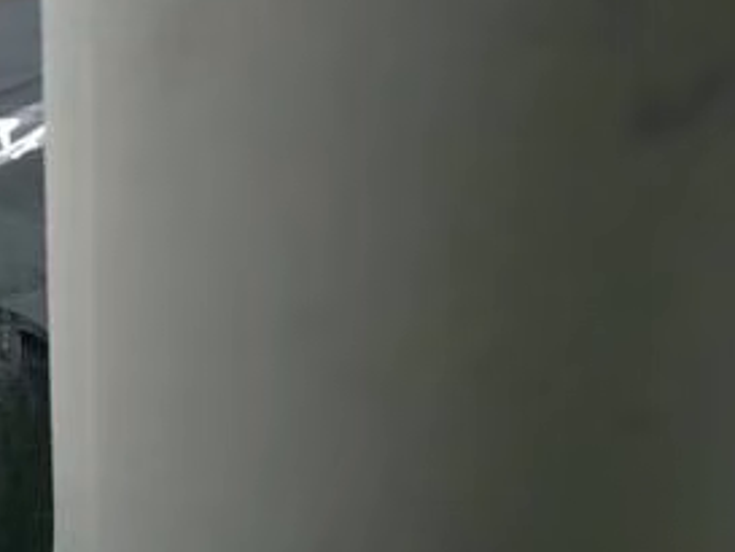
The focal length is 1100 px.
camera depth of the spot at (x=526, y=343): 6 centimetres.
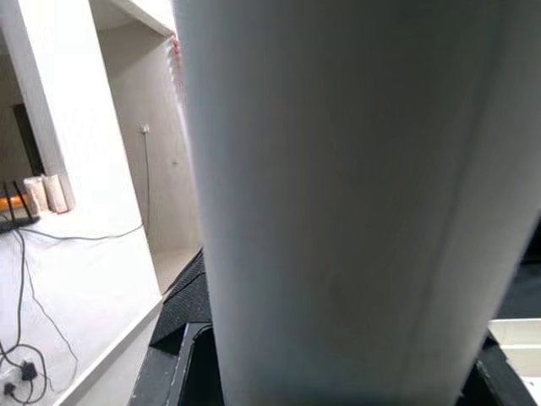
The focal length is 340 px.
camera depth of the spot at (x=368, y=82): 4 centimetres.
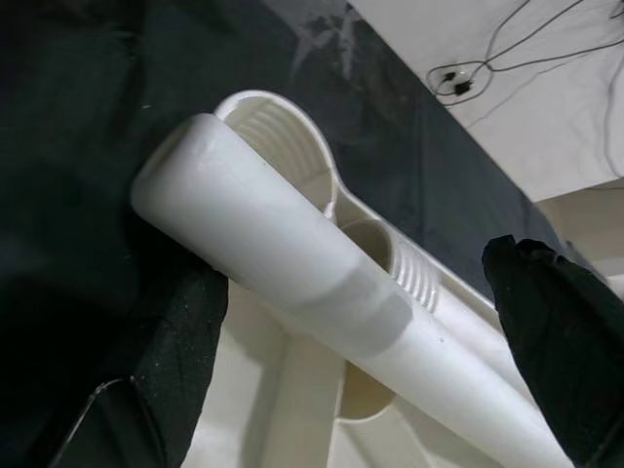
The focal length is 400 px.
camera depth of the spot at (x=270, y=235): 8 centimetres.
